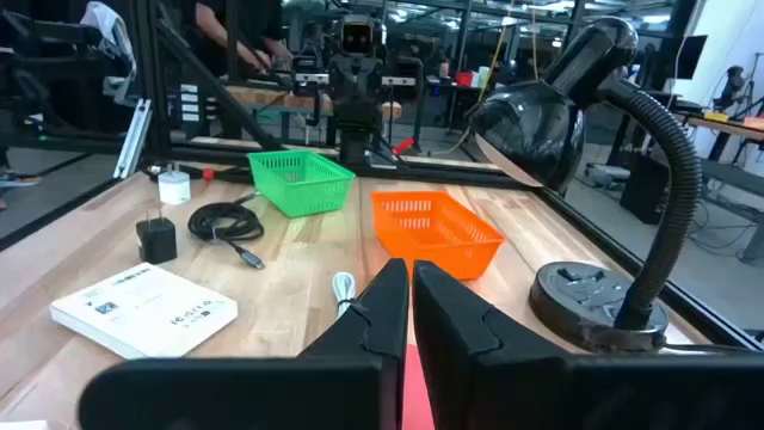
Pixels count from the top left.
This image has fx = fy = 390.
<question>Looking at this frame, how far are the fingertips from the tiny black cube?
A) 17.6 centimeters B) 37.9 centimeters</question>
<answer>B) 37.9 centimeters</answer>
